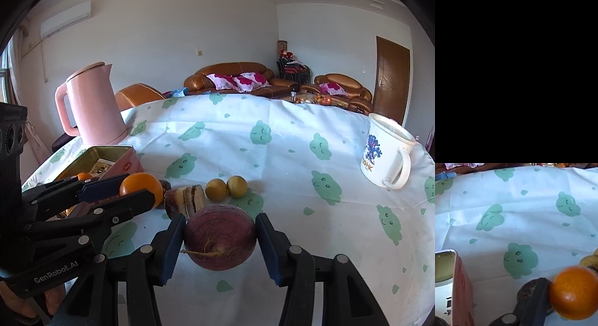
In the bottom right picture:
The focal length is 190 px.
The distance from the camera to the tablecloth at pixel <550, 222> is 31 cm.
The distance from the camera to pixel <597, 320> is 16 cm.
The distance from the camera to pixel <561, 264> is 22 cm.
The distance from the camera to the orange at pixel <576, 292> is 10 cm.
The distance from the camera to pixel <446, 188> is 36 cm.
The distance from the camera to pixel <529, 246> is 26 cm.
